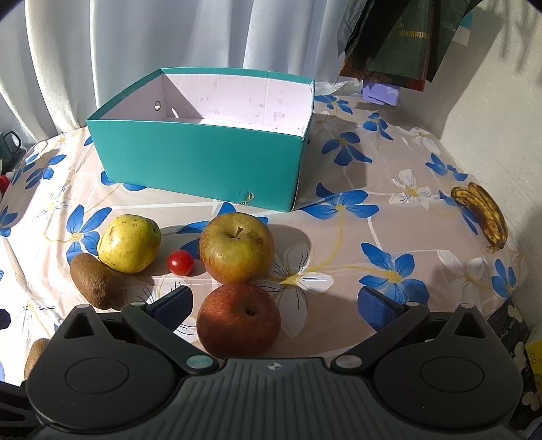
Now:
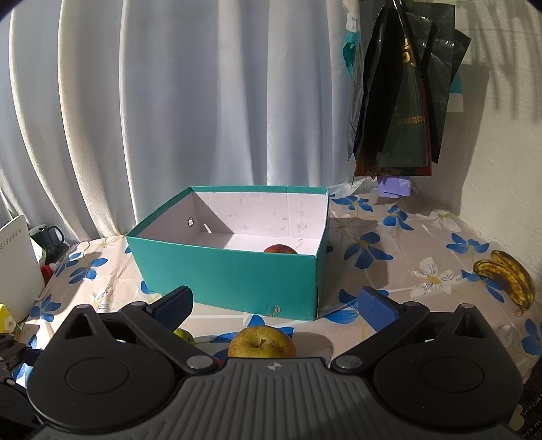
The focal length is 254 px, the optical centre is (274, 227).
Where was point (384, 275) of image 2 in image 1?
[362, 176]
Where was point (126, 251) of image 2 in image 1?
[86, 143]
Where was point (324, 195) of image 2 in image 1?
[308, 85]
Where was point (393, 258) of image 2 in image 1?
[372, 162]
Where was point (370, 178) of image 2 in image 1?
[355, 81]
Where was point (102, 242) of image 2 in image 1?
[60, 139]
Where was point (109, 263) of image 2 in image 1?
[67, 158]
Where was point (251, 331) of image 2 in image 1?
[226, 219]
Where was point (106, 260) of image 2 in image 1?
[64, 155]
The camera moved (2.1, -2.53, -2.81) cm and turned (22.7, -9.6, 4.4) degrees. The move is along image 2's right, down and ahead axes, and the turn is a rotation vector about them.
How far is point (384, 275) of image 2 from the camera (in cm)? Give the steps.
In image 1: (362, 176)
Lens distortion: too large to triangulate
Depth ≈ 38.0 cm
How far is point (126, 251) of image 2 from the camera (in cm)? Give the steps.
In image 1: (86, 143)
Lens distortion: too large to triangulate
Depth ≈ 50.4 cm
